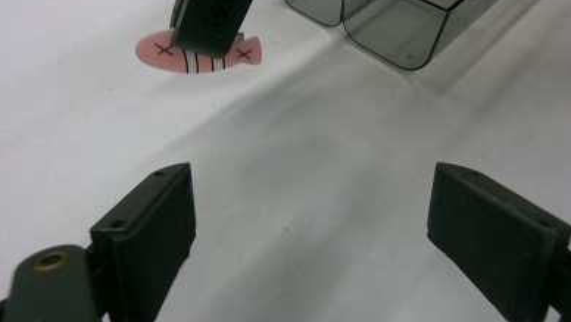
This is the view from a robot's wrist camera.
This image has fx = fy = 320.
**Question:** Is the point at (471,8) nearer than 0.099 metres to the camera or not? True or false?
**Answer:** False.

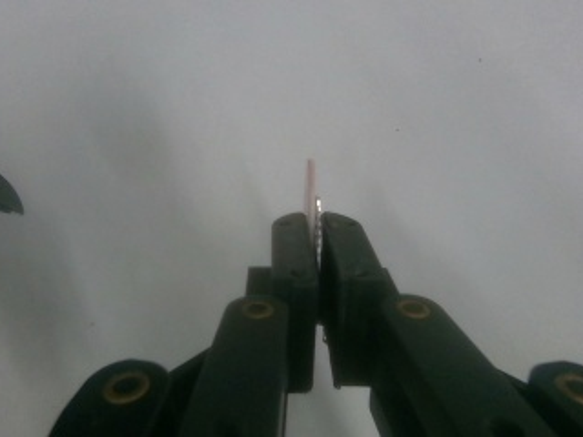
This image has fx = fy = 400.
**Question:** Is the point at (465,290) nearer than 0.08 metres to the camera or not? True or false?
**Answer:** False.

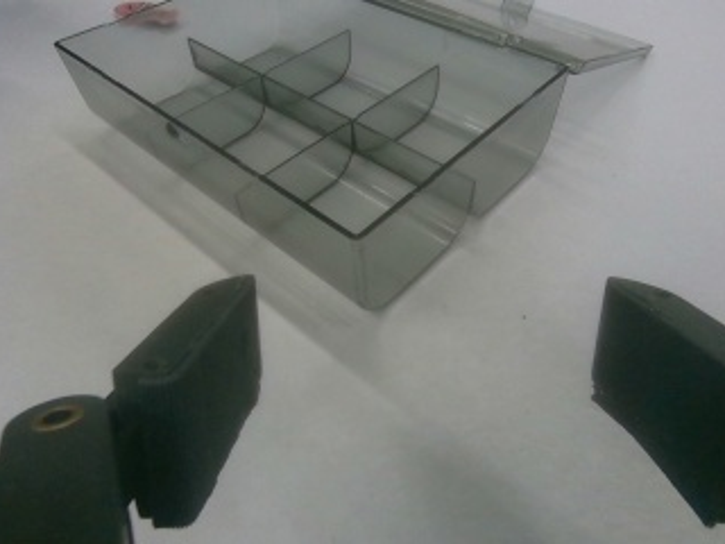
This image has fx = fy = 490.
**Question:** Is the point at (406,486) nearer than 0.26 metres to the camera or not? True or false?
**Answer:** True.

